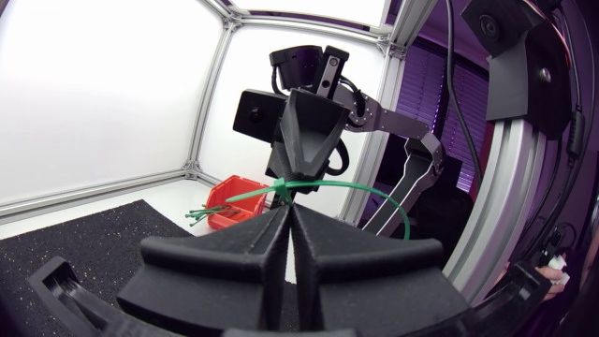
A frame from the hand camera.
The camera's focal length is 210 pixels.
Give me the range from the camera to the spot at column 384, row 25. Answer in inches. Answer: roughly 23.4 inches
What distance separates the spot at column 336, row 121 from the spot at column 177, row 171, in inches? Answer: roughly 34.3 inches
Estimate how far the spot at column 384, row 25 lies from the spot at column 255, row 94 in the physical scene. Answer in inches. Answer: roughly 26.1 inches
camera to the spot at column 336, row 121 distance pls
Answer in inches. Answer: roughly 6.2 inches
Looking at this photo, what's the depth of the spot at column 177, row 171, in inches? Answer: roughly 33.0 inches
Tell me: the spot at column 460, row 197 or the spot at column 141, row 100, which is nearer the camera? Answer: the spot at column 141, row 100
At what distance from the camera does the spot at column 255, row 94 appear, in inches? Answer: roughly 7.7 inches
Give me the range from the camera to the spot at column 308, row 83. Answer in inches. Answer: roughly 9.9 inches
